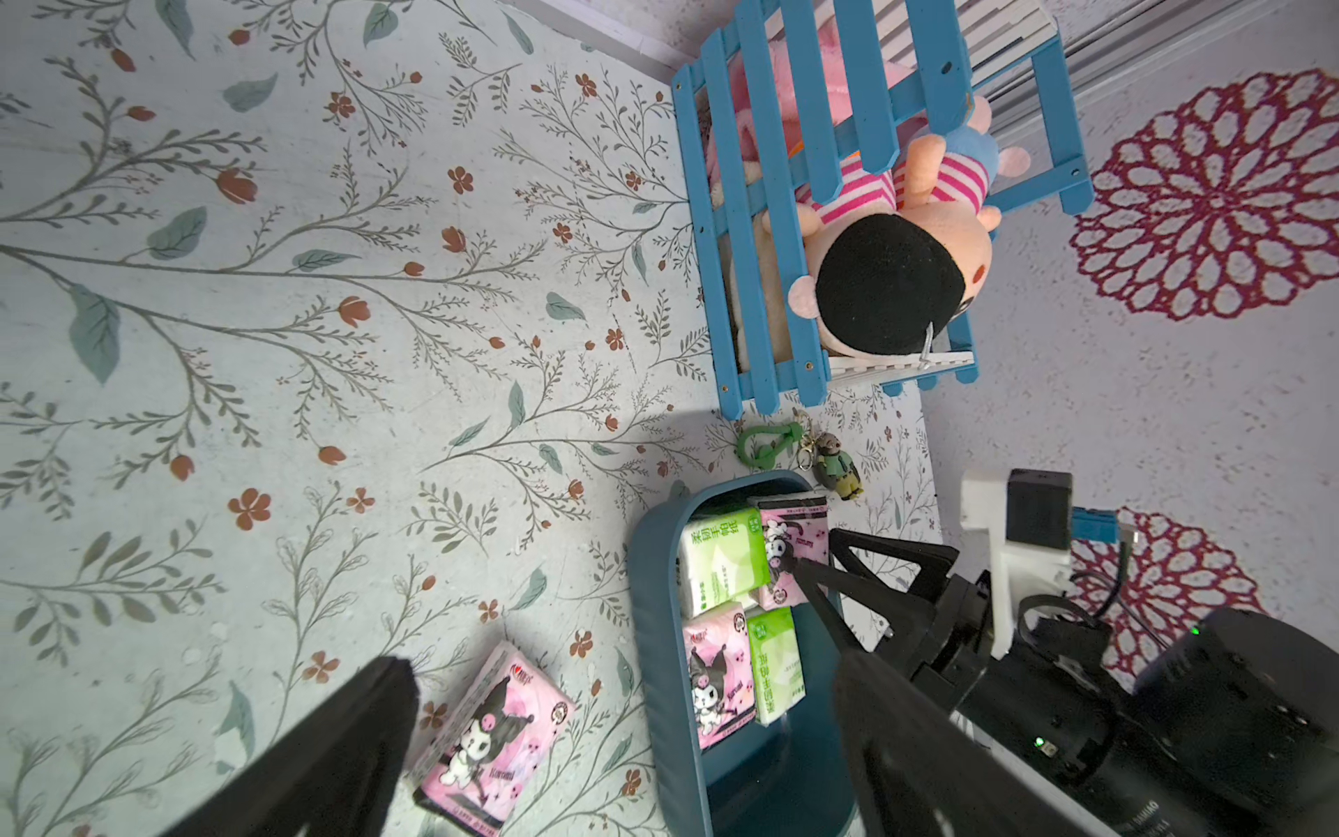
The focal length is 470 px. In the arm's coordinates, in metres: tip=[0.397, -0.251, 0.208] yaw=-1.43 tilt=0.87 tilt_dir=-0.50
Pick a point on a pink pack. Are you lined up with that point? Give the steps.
Pink pack: at (481, 759)
Going straight down, the gripper lands at: (422, 573)
Error right in the picture: about 0.028 m
Error up in the picture: about -0.086 m
Picture right, in the arm's axes = (cos(yaw), sin(yaw)) = (cos(-1.43), sin(-1.43)) = (0.140, -0.990)
Picture up, in the arm's axes = (-sin(yaw), cos(yaw)) = (0.990, 0.140)
Move = error right * picture right + error up * picture up = 0.028 * (0.140, -0.990) + (-0.086) * (0.990, 0.140) = (-0.081, -0.040) m
New position = tip + move = (0.397, -0.251) + (-0.081, -0.040) = (0.316, -0.291) m
Distance to move = sqrt((-0.081)^2 + (-0.040)^2) = 0.090 m
Lined up (within 0.02 m)? 0.090 >= 0.02, so no
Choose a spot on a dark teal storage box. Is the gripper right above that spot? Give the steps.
Dark teal storage box: at (769, 782)
Going straight down, the gripper lands at: (422, 573)
Error right in the picture: about 0.263 m
Error up in the picture: about -0.168 m
Picture right, in the arm's axes = (cos(yaw), sin(yaw)) = (cos(-1.43), sin(-1.43)) = (0.140, -0.990)
Picture up, in the arm's axes = (-sin(yaw), cos(yaw)) = (0.990, 0.140)
Move = error right * picture right + error up * picture up = 0.263 * (0.140, -0.990) + (-0.168) * (0.990, 0.140) = (-0.130, -0.284) m
New position = tip + move = (0.397, -0.251) + (-0.130, -0.284) = (0.267, -0.535) m
Distance to move = sqrt((-0.130)^2 + (-0.284)^2) = 0.312 m
Lined up (within 0.02 m)? 0.312 >= 0.02, so no
